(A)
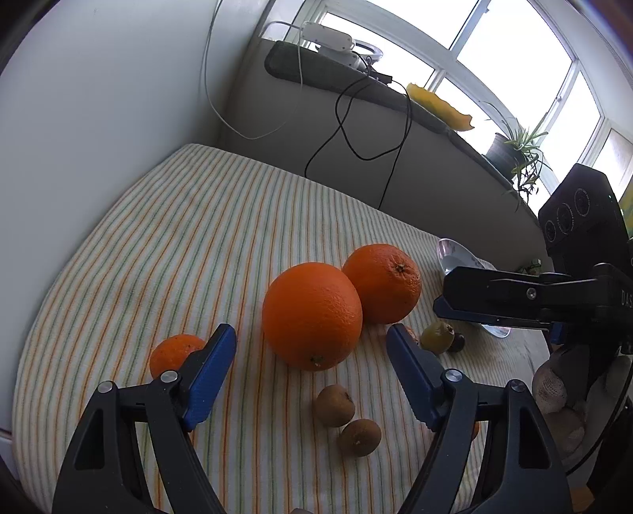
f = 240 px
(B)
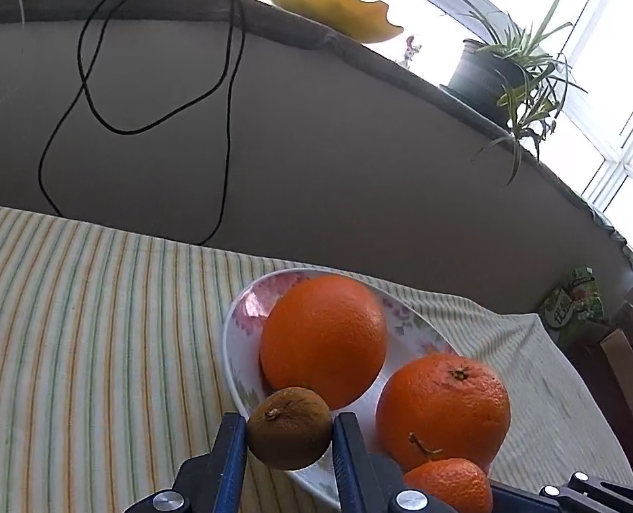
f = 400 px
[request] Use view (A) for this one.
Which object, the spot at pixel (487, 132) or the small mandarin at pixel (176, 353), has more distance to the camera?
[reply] the spot at pixel (487, 132)
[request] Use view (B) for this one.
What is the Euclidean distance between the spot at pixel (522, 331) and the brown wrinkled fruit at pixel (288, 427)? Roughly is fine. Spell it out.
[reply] forty-two centimetres
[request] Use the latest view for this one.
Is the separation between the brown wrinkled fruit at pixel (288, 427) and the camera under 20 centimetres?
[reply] yes
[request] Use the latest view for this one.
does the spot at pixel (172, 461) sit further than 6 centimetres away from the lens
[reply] yes
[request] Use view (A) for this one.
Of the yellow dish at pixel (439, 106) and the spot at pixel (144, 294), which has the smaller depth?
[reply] the spot at pixel (144, 294)
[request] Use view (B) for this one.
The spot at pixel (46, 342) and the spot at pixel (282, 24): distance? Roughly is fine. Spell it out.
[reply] thirty-nine centimetres
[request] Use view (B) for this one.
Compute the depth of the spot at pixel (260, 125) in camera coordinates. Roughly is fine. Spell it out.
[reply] forty-seven centimetres
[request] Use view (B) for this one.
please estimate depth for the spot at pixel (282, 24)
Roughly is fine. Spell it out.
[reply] forty centimetres
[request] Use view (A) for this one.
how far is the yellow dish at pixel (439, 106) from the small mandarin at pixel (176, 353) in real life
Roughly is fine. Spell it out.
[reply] sixty-six centimetres
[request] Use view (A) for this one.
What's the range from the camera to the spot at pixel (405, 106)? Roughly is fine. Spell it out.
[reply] forty-two centimetres
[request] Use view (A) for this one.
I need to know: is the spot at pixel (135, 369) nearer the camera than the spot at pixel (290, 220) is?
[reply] yes
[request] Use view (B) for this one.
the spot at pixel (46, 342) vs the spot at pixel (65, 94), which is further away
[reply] the spot at pixel (65, 94)
